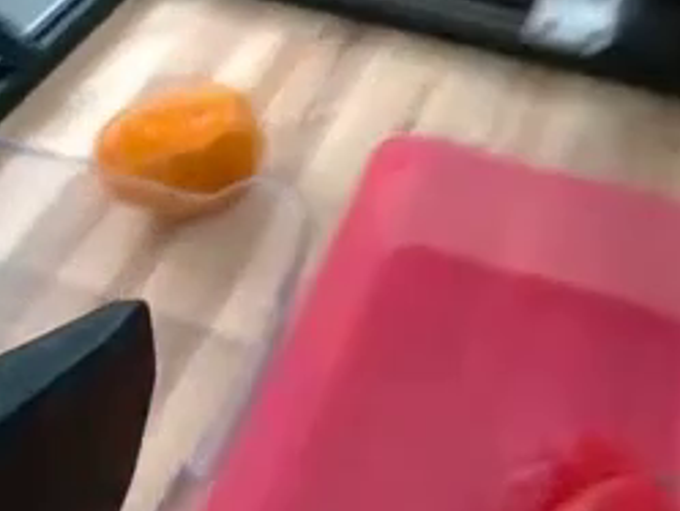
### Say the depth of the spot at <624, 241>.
~0.426 m

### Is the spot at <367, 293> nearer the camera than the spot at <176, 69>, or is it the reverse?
the spot at <367, 293>

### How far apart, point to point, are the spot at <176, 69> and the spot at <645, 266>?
~0.316 m

